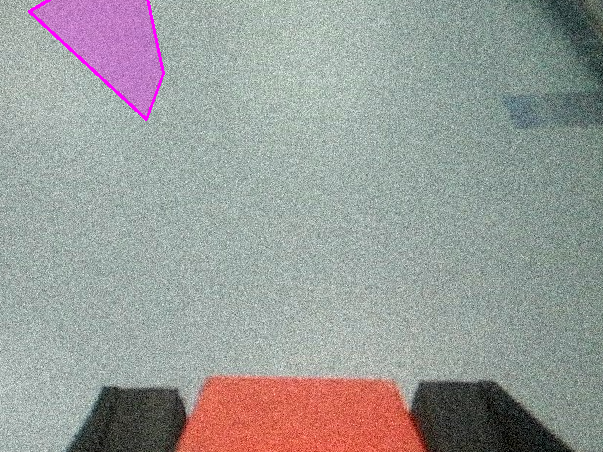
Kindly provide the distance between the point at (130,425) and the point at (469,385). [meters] Approximately 0.051 metres
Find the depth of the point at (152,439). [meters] Approximately 0.098 metres
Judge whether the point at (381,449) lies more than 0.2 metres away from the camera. No
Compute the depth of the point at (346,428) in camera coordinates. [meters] Approximately 0.103 metres
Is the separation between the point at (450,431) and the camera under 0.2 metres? Yes
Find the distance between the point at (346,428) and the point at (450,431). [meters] Approximately 0.014 metres
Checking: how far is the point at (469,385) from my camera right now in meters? Approximately 0.112 metres
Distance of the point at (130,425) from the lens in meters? Approximately 0.101 metres
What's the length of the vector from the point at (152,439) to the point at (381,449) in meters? Approximately 0.031 metres
